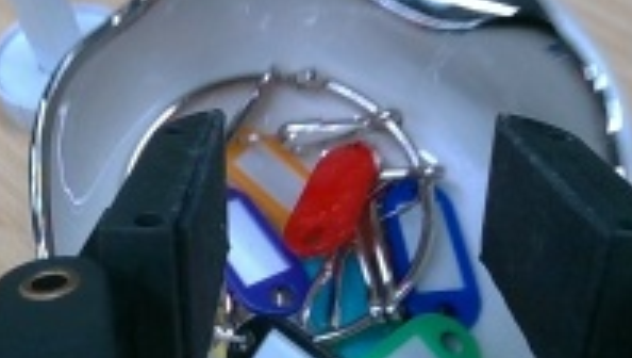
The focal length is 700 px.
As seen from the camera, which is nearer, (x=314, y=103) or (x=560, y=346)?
(x=560, y=346)

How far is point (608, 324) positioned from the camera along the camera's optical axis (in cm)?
7.8

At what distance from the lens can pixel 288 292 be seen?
189 mm

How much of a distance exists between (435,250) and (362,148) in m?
0.037

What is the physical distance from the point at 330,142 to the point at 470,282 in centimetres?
5.9

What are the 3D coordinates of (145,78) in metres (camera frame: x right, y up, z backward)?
(-0.047, 0.028, -0.190)

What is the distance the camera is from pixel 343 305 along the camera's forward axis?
188mm

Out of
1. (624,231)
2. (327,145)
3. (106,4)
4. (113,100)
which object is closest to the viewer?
(624,231)

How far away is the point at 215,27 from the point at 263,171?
45 mm

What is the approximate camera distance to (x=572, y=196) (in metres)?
0.083

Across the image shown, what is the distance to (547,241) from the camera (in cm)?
8.7

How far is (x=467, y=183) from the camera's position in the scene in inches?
7.82

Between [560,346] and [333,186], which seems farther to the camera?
[333,186]

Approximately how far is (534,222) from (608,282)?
0.016 metres

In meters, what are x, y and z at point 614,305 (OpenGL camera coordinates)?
(0.033, -0.014, -0.077)

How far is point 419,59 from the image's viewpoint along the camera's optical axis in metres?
0.199

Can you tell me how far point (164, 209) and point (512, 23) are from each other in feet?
0.272

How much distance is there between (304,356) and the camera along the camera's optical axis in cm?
13.7

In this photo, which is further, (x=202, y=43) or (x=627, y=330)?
(x=202, y=43)

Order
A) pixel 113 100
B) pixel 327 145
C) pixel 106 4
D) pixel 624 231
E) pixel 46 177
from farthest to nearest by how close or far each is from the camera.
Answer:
pixel 106 4 → pixel 327 145 → pixel 113 100 → pixel 46 177 → pixel 624 231

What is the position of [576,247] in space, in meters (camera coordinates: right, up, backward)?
(0.030, -0.008, -0.080)

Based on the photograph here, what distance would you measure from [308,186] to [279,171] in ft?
0.043

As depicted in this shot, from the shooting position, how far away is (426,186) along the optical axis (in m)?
0.200
